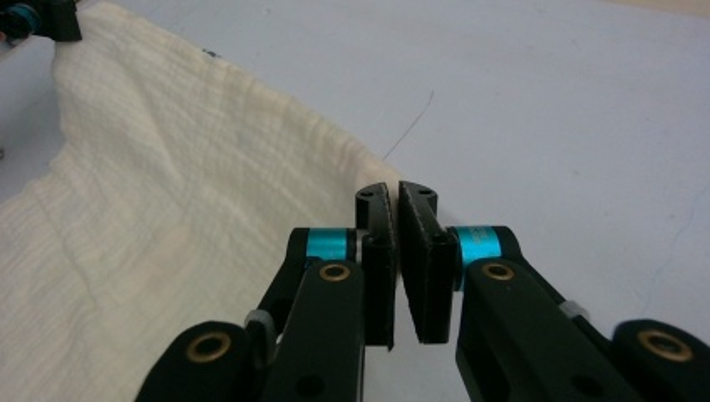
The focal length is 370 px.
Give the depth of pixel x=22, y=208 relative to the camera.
260 millimetres
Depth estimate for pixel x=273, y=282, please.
77 millimetres
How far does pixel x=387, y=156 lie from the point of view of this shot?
201 millimetres
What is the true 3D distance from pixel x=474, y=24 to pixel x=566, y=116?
95 millimetres
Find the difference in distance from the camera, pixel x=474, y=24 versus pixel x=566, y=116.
54 millimetres
